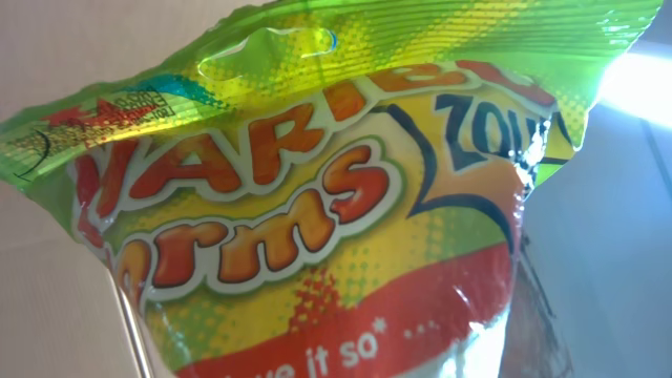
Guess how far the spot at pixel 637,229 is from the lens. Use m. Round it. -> Roughly 1.5 m.
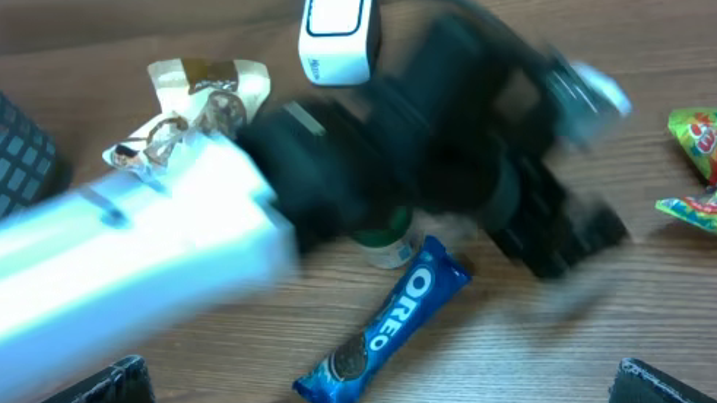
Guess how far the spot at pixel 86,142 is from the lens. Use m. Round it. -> Roughly 0.7 m.
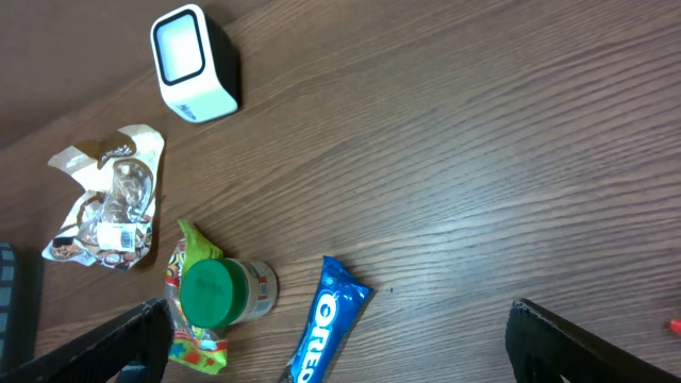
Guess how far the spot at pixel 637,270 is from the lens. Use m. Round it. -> Roughly 0.3 m.
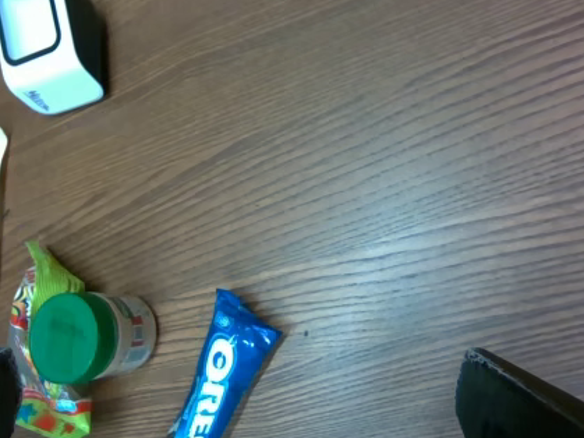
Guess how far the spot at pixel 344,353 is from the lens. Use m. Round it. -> Roughly 0.3 m.
